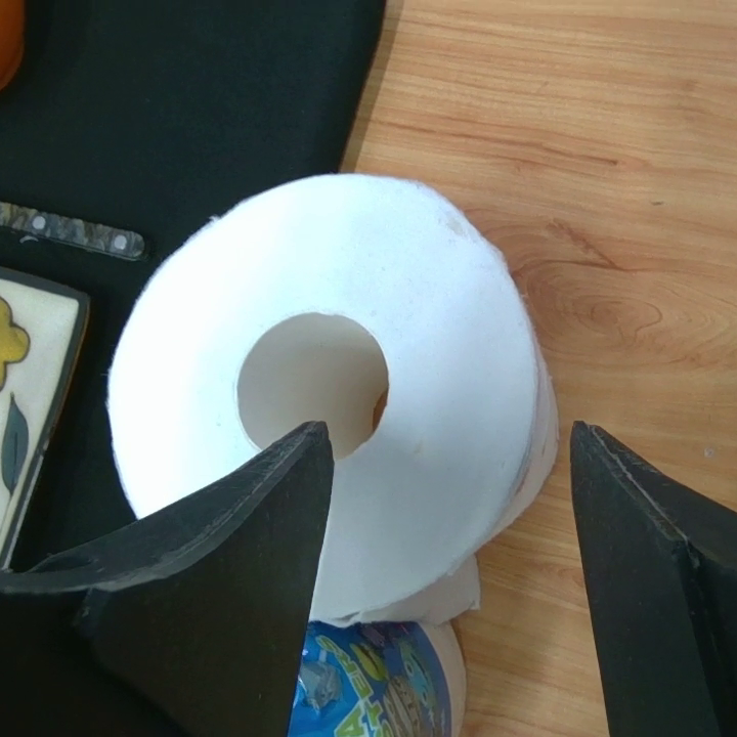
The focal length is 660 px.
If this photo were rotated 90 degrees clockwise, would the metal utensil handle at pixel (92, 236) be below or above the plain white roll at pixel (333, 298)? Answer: above
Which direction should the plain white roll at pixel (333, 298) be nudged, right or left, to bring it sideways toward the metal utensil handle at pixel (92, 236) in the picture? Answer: left
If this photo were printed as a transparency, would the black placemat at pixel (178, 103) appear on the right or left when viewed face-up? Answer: left
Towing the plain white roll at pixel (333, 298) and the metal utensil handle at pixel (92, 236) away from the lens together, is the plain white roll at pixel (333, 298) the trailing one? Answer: yes
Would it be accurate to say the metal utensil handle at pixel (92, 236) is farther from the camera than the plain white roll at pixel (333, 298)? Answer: yes
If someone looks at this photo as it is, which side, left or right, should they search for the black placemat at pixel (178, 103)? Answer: left
